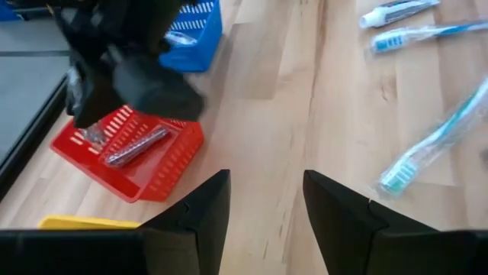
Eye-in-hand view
<question>From this vantage point, how far off is the red basket at (164, 164)?</question>
<answer>~9.4 inches</answer>
<question>Is the red basket at (164, 164) leftward or rightward of the gripper?</question>
<answer>Left</answer>
